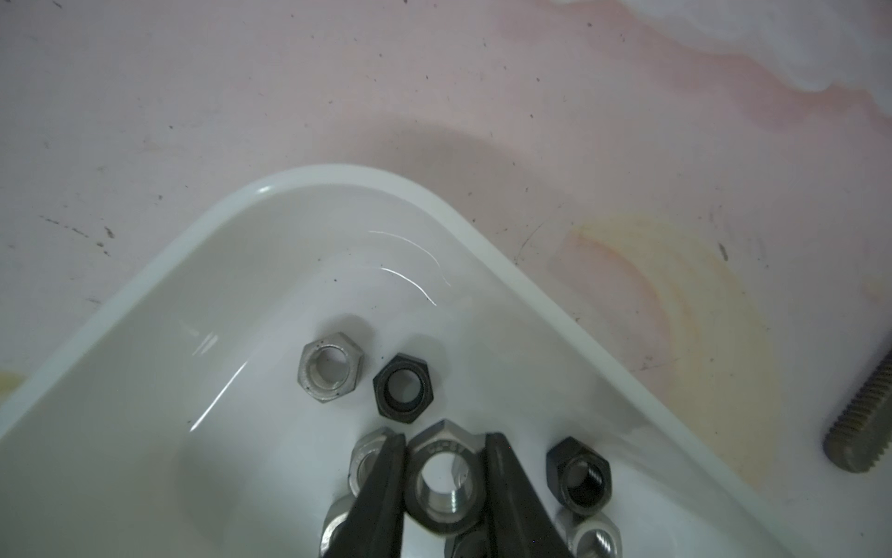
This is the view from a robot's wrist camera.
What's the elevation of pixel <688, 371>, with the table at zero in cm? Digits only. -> 0.0
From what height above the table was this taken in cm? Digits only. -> 14.8
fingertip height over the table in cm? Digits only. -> 4.7
